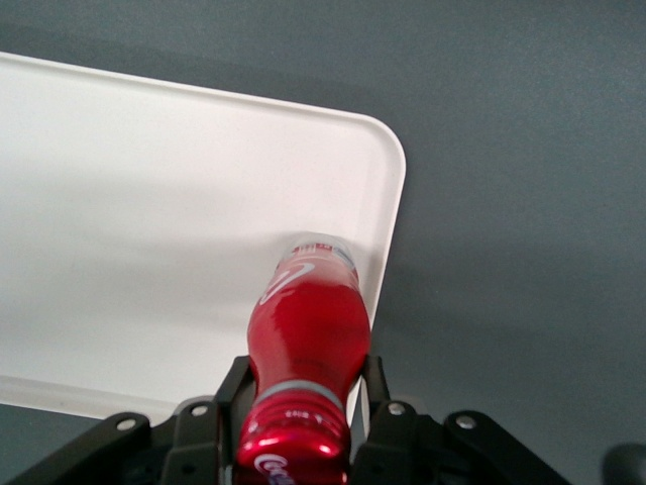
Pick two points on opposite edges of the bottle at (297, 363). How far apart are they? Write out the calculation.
Real size ≈ 4.0 cm
Opposite edges: (250, 359), (361, 369)
Apparent size = √((361 − 250)² + (369 − 359)²) = 111 px
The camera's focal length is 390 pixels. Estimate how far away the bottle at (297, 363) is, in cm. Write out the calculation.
Depth = focal length × real size ÷ apparent size = 390 × 4.0 ÷ 111 = 14.1 cm
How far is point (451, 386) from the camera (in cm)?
31.7
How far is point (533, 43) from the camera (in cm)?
24.7
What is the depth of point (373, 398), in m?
0.114
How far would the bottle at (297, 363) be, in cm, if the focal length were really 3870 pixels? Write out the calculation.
Depth = focal length × real size ÷ apparent size = 3870 × 4.0 ÷ 111 = 139.5 cm
